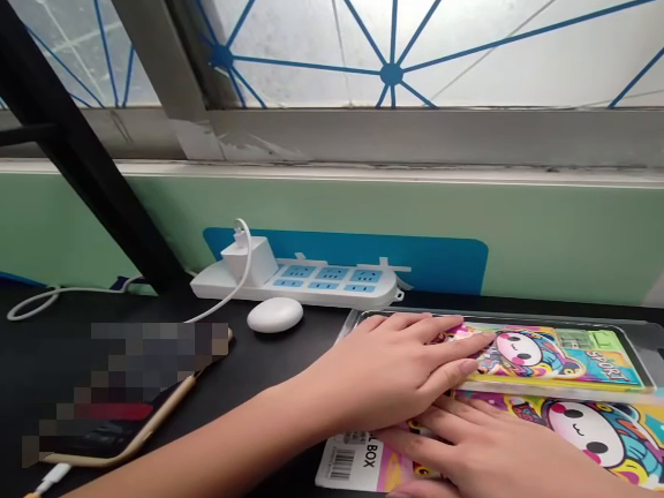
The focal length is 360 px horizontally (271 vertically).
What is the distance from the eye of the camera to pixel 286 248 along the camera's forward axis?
1.556 ft

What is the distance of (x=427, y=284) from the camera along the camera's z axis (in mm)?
440

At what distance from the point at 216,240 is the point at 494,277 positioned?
0.346 metres

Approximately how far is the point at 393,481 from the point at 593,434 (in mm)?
152

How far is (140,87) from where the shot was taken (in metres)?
0.536

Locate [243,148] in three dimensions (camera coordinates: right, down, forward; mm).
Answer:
(-96, -149, 480)

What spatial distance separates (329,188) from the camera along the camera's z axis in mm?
420

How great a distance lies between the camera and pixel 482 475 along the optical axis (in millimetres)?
166

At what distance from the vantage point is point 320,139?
451 mm

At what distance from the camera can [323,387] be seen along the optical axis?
0.708 feet

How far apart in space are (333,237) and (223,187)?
0.134m

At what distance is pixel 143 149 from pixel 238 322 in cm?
36.2

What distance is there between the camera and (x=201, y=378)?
33.4cm

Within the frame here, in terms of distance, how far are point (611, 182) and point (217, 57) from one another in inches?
16.27

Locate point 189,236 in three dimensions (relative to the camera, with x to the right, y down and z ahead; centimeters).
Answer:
(-17.2, -1.6, 50.4)

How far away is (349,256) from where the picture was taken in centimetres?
45.6

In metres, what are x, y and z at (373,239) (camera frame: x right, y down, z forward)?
(0.051, -0.014, 0.434)

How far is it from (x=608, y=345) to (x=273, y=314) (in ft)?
1.038
